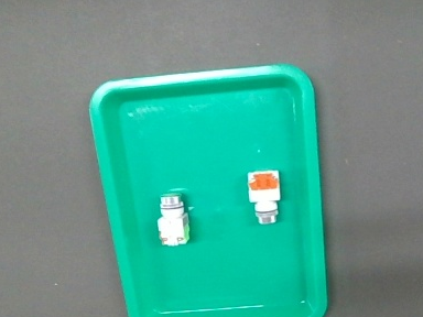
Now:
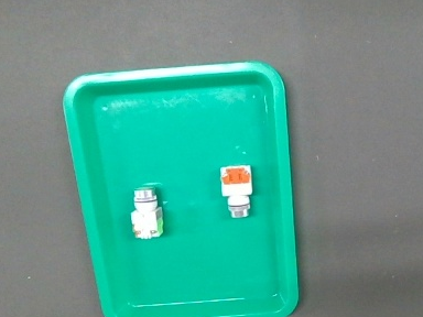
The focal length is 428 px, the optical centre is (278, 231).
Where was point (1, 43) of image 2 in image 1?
[28, 50]
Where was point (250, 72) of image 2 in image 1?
[278, 75]
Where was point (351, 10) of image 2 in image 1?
[382, 9]
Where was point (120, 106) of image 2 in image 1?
[146, 111]
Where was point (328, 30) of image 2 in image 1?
[358, 30]
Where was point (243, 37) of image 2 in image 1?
[271, 40]
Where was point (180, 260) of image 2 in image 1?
[206, 266]
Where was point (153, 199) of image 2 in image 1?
[180, 206]
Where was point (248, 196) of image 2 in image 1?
[276, 202]
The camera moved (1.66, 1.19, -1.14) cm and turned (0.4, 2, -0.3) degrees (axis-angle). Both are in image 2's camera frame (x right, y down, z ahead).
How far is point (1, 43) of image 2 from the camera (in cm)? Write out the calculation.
Match in image 1: (28, 50)
Lens distortion: small
Without the rotation = (28, 50) rotated by (-0.4, -2, 0.3) degrees = (9, 48)
Shift in x = 9 - 1 = 8 px, too small to triangulate
Estimated depth ≈ 50.9 cm
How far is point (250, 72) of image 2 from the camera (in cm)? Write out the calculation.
Match in image 1: (278, 75)
Lens distortion: small
Without the rotation = (278, 75) rotated by (-0.4, -2, 0.3) degrees = (264, 78)
Shift in x = 264 - 250 = 14 px
Pixels from centre = 264 - 278 = -14 px
Depth = (focal length × move right - pixels from centre × move ahead) / shift = (428 × 1.66 - (-14) × (-1.14)) / 14 = (710.48 - 15.96) / 14 = 694.52 / 14 = 49.6 cm
